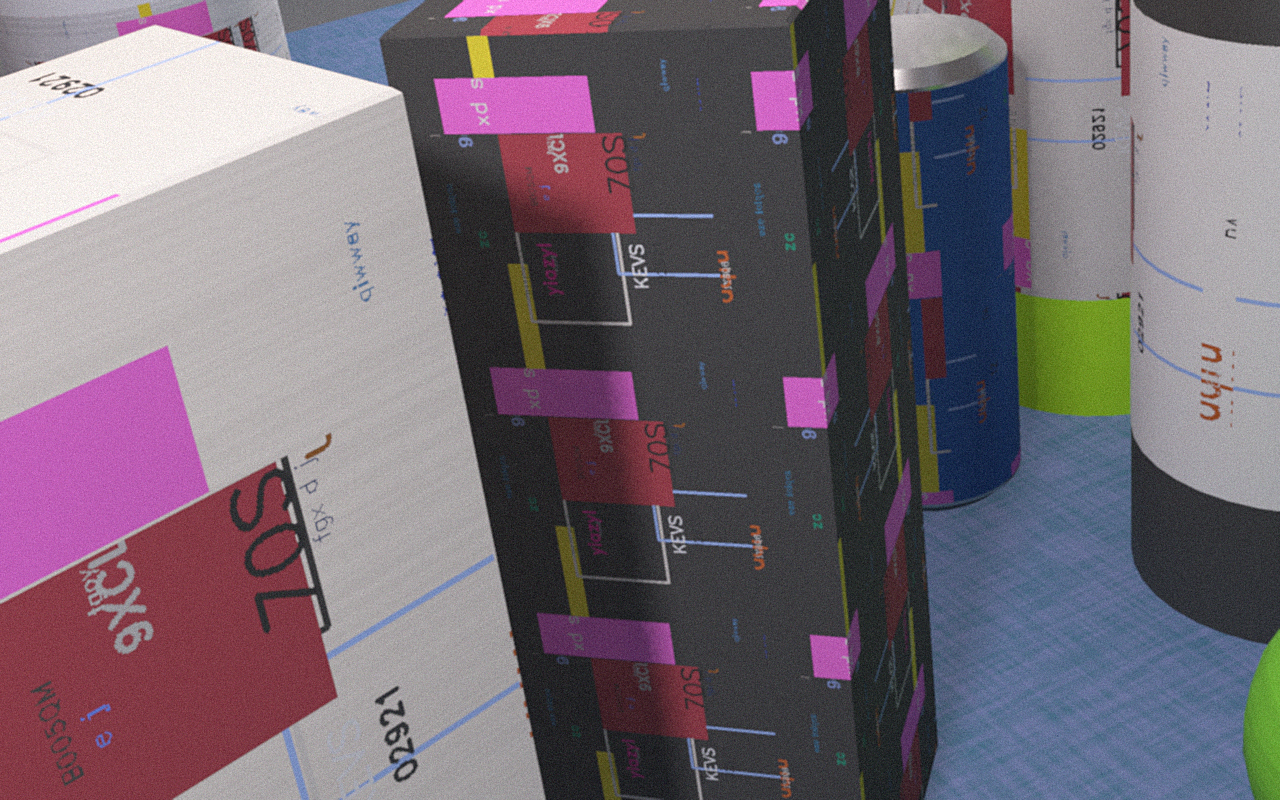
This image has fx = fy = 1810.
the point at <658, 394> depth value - 12.5 inches
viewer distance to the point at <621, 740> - 14.2 inches
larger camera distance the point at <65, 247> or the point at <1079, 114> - the point at <1079, 114>
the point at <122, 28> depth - 21.1 inches
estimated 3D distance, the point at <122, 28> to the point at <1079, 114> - 11.0 inches
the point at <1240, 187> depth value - 15.7 inches
